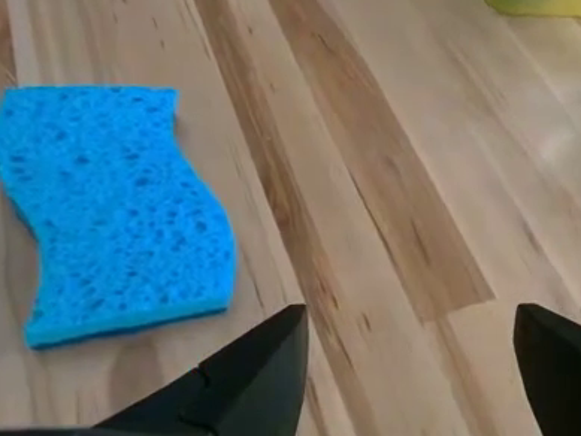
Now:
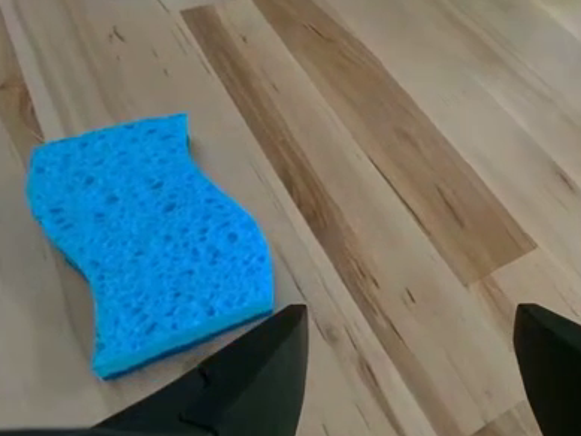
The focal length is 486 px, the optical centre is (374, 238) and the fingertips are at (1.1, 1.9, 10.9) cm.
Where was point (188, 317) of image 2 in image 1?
[139, 300]
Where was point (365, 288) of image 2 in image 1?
[323, 305]
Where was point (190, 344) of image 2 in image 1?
[134, 327]
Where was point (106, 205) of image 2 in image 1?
[74, 165]
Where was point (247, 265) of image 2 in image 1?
[211, 258]
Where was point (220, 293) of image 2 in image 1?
[177, 281]
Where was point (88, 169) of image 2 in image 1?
[62, 123]
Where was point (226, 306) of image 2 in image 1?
[180, 296]
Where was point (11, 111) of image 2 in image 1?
out of view
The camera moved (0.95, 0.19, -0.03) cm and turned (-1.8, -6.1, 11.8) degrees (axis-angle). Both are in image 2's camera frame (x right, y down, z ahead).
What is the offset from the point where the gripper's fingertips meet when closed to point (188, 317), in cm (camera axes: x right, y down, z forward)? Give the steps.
Same point in image 1: (139, 300)
Lens distortion: small
Corrected for the turn = (139, 300) rotated by (1.8, 6.1, -11.8) degrees = (216, 322)
Disparity in x = 216 - 188 = 28 px
Pixels from centre = 216 - 374 = -158 px
Depth = (focal length * move right - pixels from centre * move ahead) / disparity = (486 * 0.95 - (-158) * (-0.03)) / 28 = (461.7 - 4.74) / 28 = 456.96 / 28 = 16.3 cm
Right of the camera = (x - centre x) * depth / focal length = (188 - 374) * 16.3 / 486 = -6.2 cm
Down from the camera = (y - centre y) * depth / focal length = (317 - 238) * 16.3 / 486 = 2.6 cm
Offset = (right, down, depth) - fingertips = (-6.2, 2.6, 16.3) - (1.1, 1.9, 10.9) = (-7.3, 0.7, 5.4) cm
Between the fingers? no
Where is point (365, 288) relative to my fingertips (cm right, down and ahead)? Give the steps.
Same point in image 1: (323, 305)
Lens distortion: small
Corrected for the turn = (323, 305) rotated by (1.8, 6.1, -11.8) degrees = (388, 293)
Disparity in x = 388 - 365 = 23 px
Pixels from centre = 388 - 374 = 14 px
Depth = (focal length * move right - pixels from centre * move ahead) / disparity = (486 * 0.95 - 14 * (-0.03)) / 23 = (461.7 - (-0.42)) / 23 = 462.12 / 23 = 20.1 cm
Right of the camera = (x - centre x) * depth / focal length = (365 - 374) * 20.1 / 486 = -0.4 cm
Down from the camera = (y - centre y) * depth / focal length = (288 - 238) * 20.1 / 486 = 2.1 cm
Offset = (right, down, depth) - fingertips = (-0.4, 2.1, 20.1) - (1.1, 1.9, 10.9) = (-1.5, 0.2, 9.2) cm
Between the fingers? no
